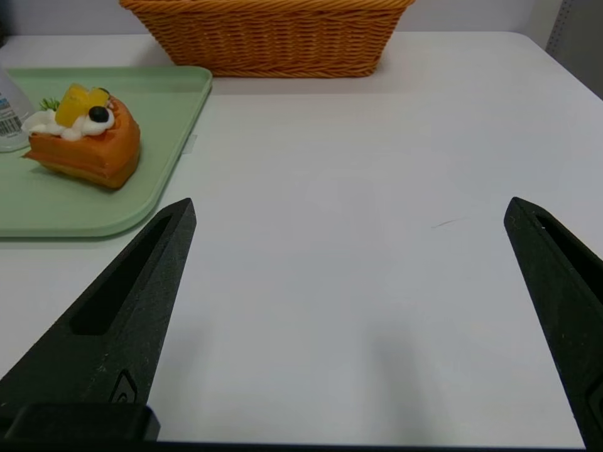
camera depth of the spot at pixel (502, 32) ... 56.4 centimetres
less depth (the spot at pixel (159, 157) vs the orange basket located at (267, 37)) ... the spot at pixel (159, 157)
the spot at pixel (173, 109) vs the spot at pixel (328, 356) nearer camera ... the spot at pixel (328, 356)
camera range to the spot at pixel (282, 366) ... 19.7 centimetres
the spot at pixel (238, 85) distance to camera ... 44.4 centimetres
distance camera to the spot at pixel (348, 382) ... 18.9 centimetres
